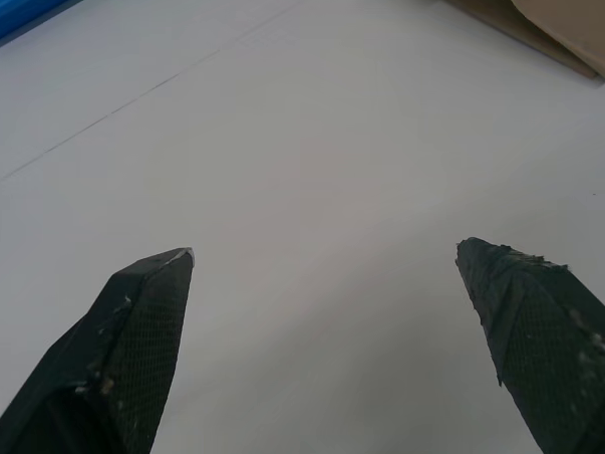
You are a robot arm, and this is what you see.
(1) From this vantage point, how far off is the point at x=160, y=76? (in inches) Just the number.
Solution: 12.5
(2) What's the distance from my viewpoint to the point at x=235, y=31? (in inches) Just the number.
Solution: 12.5
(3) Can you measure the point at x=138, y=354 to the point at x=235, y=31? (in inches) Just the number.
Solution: 12.2
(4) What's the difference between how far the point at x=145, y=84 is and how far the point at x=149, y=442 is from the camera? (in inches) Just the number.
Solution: 9.7
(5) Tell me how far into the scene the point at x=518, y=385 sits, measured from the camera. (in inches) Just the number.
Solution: 3.0
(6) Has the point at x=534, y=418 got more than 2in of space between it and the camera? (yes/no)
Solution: yes
